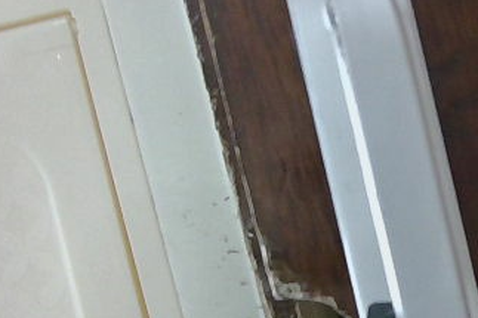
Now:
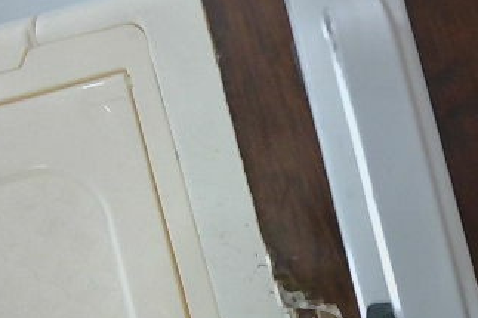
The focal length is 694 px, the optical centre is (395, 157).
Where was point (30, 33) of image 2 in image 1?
out of view
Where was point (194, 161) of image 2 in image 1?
[152, 126]
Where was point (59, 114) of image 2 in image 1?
out of view
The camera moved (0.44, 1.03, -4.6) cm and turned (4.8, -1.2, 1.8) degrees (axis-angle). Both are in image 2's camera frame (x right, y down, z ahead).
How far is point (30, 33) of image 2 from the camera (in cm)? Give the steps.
Same point in image 1: out of view, so can't triangulate
Depth ≈ 29.2 cm
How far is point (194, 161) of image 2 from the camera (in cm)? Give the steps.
Same point in image 1: (152, 126)
Lens distortion: small
With the camera's turn undone = (152, 126) rotated by (-4.8, 1.2, -1.8) degrees = (168, 192)
Parallax in y = 192 - 161 = 31 px
Pixels from centre = 192 - 157 = 35 px
Depth = (focal length × move down - pixels from centre × move ahead) / parallax = (694 × 1.03 - 35 × (-4.6)) / 31 = (714.82 - (-161)) / 31 = 875.82 / 31 = 28.3 cm
